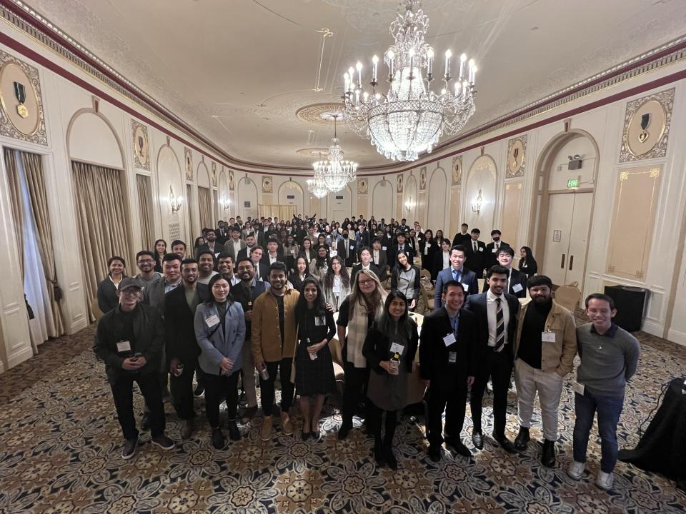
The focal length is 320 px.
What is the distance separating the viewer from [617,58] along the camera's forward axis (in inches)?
215

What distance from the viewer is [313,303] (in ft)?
9.29

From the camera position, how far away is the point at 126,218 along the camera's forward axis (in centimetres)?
667

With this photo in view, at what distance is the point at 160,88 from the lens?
7.02 m

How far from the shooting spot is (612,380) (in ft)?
7.54

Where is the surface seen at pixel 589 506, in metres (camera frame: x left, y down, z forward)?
(-1.77, 1.79, 2.32)

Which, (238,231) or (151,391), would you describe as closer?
(151,391)

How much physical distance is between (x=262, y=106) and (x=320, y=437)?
7889 mm

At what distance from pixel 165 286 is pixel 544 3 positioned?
18.4ft

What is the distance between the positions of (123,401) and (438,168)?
12852 mm

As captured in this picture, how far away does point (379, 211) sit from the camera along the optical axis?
793 inches

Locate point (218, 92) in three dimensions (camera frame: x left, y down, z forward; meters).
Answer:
(2.81, -3.72, 7.28)

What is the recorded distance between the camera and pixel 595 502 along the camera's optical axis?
235cm

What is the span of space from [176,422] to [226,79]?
624 cm

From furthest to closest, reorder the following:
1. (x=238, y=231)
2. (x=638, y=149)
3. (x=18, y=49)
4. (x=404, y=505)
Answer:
(x=238, y=231), (x=638, y=149), (x=18, y=49), (x=404, y=505)

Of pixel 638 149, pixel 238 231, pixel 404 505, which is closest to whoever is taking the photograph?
pixel 404 505

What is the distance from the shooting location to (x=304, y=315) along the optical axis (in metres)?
2.82

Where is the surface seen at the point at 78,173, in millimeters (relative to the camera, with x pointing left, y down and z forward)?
(4371, -1374, 5328)

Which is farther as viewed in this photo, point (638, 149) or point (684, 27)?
point (638, 149)

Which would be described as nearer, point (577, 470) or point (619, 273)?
point (577, 470)

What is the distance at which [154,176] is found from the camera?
7.82 meters

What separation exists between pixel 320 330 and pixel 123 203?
6.00 m

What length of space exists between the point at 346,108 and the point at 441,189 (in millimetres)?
9416
